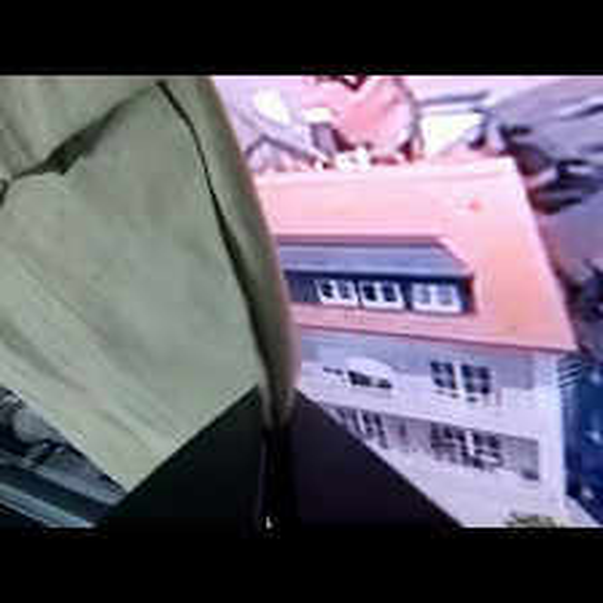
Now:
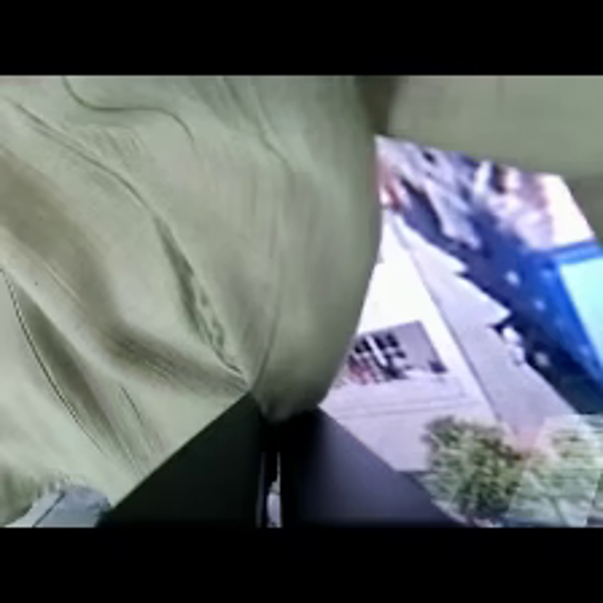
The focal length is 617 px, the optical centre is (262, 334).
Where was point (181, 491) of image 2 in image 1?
on the gripper
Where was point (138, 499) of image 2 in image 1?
on the gripper
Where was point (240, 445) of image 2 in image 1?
on the gripper
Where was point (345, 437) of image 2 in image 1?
on the gripper
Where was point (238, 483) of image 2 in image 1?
on the gripper
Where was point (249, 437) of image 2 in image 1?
on the gripper
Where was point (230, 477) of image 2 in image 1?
on the gripper
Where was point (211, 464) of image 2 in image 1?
on the gripper
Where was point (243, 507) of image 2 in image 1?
on the gripper
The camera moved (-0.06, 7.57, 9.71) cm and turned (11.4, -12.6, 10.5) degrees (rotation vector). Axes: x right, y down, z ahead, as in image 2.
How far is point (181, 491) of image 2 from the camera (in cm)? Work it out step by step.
Match in image 1: it moves with the camera, so can't triangulate
Estimated depth ≈ 10.3 cm
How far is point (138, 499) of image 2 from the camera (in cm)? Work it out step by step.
Match in image 1: it moves with the camera, so can't triangulate
Estimated depth ≈ 10.1 cm
